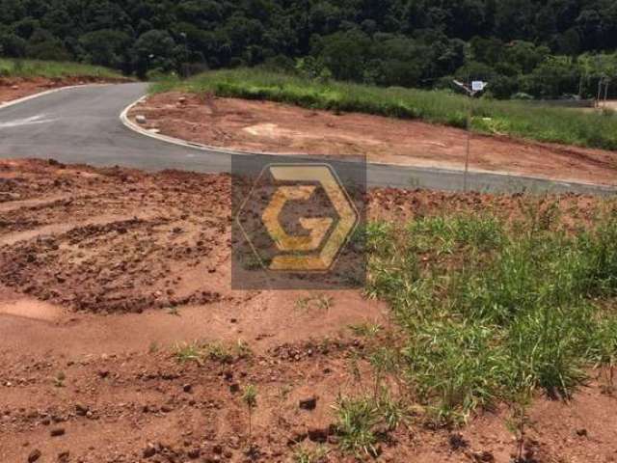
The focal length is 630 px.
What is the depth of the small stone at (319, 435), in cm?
406.1
